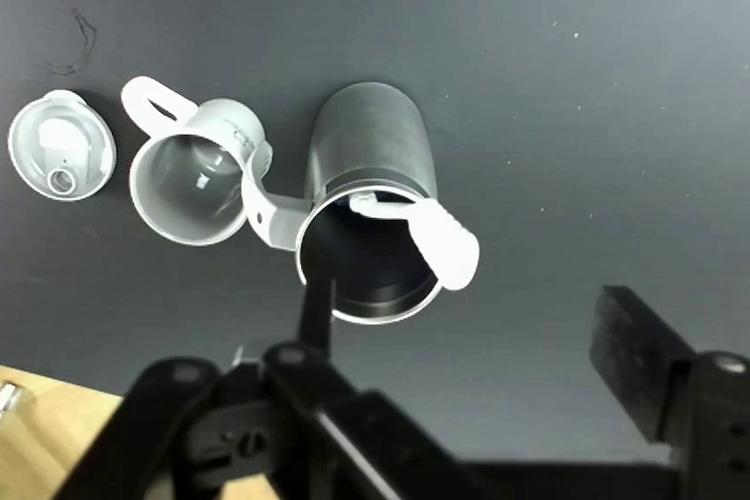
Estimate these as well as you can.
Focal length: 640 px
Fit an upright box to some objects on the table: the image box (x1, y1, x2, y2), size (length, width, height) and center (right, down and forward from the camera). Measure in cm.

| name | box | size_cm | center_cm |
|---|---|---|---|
| white plastic lid | [8, 90, 116, 201] | [8.5, 8.3, 1.8] | [-26.6, -8.8, 54.0] |

